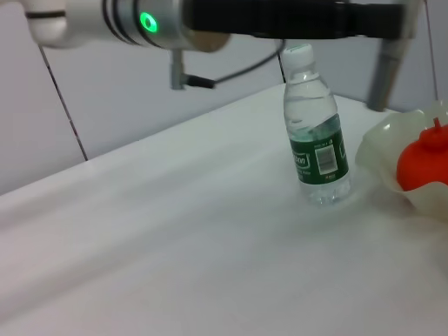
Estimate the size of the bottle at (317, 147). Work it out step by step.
Physical span: about 18.0 cm
Endpoints: (297, 46), (329, 204)
Span in the image = sqrt((329 - 297)^2 + (204 - 46)^2) = 161 px
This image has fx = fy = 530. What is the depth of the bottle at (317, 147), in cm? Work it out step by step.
Depth = focal length * physical span / span in the image = 530 * 18.0 / 161 = 59.3 cm
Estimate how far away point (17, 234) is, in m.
0.698
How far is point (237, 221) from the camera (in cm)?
60.6
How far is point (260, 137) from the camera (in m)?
0.828
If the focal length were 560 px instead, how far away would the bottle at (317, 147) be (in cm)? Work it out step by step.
Depth = focal length * physical span / span in the image = 560 * 18.0 / 161 = 62.6 cm
